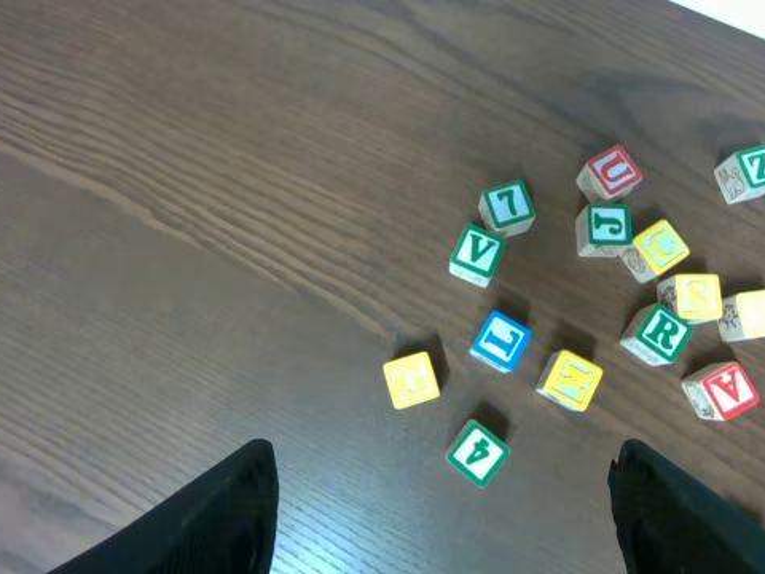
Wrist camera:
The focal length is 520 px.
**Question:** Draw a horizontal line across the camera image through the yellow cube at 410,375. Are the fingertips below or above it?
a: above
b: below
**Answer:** b

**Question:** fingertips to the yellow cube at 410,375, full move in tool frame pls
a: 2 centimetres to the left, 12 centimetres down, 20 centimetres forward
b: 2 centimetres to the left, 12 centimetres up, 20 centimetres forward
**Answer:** a

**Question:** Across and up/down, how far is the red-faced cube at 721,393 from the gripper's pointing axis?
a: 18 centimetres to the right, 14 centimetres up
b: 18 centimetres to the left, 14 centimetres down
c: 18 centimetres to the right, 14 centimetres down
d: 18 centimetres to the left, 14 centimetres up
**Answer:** c

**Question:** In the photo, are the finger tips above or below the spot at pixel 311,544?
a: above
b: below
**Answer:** a

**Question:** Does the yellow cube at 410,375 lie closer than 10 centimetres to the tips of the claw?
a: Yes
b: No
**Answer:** b

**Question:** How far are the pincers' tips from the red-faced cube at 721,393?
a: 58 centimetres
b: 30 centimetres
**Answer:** b

